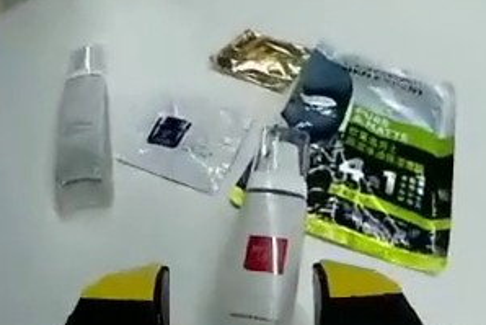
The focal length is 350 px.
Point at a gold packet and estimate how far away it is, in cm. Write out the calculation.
Position in the image: (265, 59)
Edges: (224, 47), (299, 72)
Size in the image = sqrt((299 - 224)^2 + (72 - 47)^2) = 79 px
Actual size: about 6.4 cm
Distance = focal length * actual size / size in the image = 350 * 6.4 / 79 = 28.4 cm
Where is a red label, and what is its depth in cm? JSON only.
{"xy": [258, 263], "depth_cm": 12.0}
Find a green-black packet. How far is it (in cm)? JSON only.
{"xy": [385, 162], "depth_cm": 18.8}
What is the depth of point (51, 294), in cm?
13.2
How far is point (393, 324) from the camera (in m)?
0.068
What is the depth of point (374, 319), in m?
0.071
